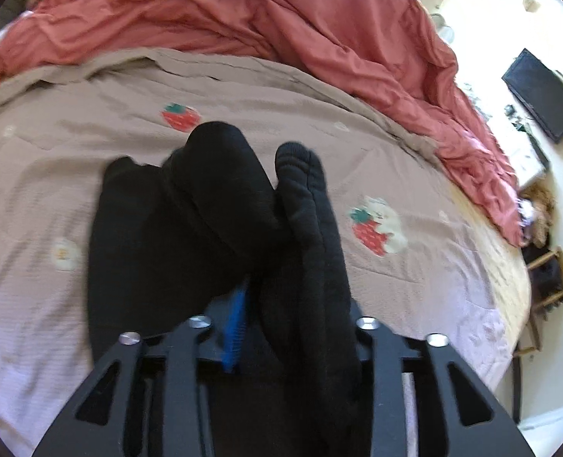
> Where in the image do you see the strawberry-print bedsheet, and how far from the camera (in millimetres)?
(x=418, y=284), 282 mm
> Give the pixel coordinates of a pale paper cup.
not in view
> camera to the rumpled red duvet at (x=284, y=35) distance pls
roughly 345 mm
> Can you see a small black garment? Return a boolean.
true
